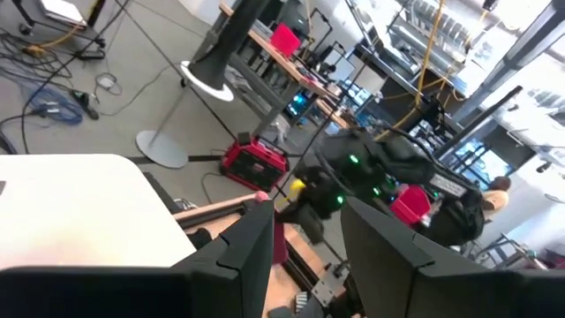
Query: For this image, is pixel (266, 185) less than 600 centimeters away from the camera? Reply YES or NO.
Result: YES
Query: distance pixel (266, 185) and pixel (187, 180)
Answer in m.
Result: 0.685
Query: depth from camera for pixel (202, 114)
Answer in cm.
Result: 293.5
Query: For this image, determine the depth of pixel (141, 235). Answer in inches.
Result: 12.6
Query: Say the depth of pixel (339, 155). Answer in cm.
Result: 43.0
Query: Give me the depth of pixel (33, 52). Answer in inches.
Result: 74.3
